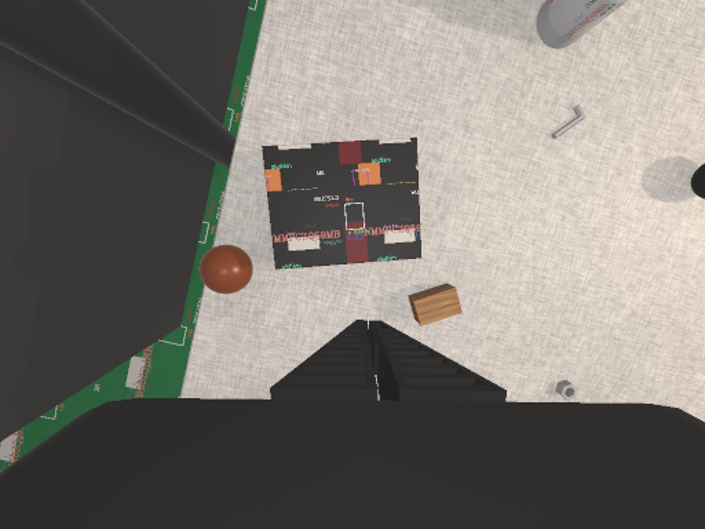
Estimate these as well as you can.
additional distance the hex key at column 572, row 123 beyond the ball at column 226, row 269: 38 mm
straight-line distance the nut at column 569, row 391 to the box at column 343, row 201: 312 mm
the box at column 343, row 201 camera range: 216 mm
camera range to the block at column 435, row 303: 265 mm
